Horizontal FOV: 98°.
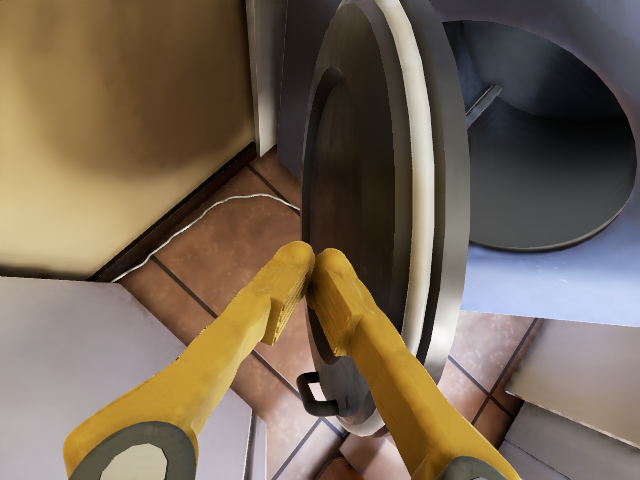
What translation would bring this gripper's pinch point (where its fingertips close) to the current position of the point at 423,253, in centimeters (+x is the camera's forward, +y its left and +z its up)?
(-1.2, -5.0, 0.8)

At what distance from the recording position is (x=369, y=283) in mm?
162

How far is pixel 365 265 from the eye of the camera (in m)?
0.167

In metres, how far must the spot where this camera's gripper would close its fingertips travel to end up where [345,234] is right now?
0.120

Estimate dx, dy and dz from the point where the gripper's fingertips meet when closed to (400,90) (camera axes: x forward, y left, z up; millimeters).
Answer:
(0, -44, 86)

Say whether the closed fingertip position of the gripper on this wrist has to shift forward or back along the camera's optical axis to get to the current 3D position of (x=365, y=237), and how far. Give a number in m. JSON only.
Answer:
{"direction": "forward", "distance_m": 0.031}

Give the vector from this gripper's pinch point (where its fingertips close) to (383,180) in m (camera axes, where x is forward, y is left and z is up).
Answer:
(0.008, -0.037, 0.045)

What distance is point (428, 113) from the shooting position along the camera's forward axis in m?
0.124

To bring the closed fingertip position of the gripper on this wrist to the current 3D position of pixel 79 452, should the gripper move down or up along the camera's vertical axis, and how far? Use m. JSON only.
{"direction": "down", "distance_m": 0.022}

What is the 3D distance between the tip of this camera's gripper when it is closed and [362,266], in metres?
0.048

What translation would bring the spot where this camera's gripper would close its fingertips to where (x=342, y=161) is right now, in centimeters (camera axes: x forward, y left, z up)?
(12.4, -2.6, 8.7)

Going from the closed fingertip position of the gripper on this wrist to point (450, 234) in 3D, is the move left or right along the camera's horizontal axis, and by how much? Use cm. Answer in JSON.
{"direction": "right", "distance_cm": 6.1}

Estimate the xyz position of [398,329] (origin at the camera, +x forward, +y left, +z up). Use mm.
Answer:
(139, -39, -45)

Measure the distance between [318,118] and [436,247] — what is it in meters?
0.292

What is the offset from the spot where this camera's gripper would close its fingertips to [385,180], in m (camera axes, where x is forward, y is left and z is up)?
(0.006, -0.038, 0.044)

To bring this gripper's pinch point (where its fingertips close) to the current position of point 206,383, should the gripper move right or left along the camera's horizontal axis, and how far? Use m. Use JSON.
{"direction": "left", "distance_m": 0.021}

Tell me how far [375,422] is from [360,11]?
0.258 metres

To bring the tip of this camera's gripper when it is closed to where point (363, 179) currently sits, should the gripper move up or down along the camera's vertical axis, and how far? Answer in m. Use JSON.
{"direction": "up", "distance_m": 0.051}

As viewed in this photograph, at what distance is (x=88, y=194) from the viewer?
0.418 m

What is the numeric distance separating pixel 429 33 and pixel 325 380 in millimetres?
291
